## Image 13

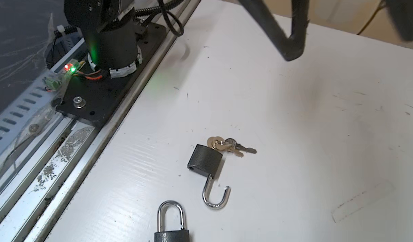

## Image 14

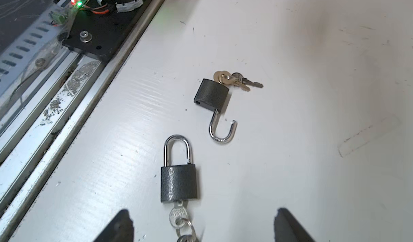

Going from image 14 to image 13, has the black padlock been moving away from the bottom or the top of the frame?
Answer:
the top
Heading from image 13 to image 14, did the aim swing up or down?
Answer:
down
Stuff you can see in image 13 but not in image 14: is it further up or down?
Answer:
up
